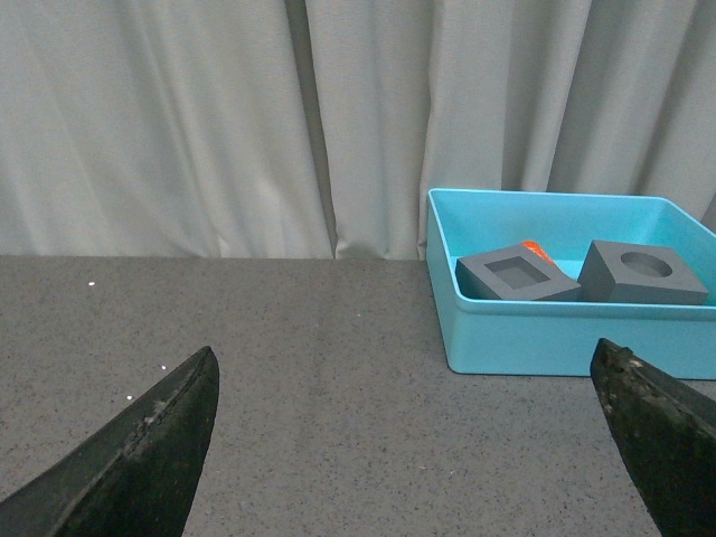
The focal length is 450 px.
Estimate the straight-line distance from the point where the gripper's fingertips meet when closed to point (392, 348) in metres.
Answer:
0.386

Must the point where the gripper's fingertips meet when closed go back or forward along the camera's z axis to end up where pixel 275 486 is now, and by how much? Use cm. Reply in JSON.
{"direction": "forward", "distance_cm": 24.9}

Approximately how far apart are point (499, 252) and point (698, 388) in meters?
0.236

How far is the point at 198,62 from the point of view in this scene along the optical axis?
49.0cm

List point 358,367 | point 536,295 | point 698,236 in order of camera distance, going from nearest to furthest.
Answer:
point 536,295, point 358,367, point 698,236

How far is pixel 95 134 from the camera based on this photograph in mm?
523

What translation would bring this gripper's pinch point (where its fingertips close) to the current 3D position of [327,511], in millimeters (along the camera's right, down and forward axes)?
(-33, 160, 234)

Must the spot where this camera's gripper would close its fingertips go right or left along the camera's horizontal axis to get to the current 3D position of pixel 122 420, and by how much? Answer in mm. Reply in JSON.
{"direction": "left", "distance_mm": 49}

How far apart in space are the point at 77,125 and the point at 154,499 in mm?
575

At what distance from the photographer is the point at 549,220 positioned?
605 millimetres

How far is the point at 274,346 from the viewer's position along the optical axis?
482 millimetres

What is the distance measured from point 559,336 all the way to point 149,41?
1.717 feet

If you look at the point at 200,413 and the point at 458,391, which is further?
the point at 458,391

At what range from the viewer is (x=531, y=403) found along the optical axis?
42.5 centimetres

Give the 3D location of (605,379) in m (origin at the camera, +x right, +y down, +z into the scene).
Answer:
(0.053, 0.022, 0.094)

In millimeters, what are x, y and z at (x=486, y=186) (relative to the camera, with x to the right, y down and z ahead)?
(168, -117, 584)

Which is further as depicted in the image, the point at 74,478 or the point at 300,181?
the point at 300,181

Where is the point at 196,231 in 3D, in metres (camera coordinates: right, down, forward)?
(-0.220, -0.061, 0.608)

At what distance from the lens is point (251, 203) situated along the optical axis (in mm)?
590

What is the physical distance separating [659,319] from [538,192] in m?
0.243

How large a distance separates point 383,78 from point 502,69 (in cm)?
13.3

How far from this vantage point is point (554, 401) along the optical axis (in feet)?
1.405

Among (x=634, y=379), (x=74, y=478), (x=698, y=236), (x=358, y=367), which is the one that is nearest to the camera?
(x=74, y=478)

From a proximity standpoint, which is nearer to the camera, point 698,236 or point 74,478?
point 74,478

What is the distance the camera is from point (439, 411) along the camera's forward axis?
41.5cm

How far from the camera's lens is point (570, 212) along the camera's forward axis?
23.57 inches

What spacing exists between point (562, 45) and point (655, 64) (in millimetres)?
132
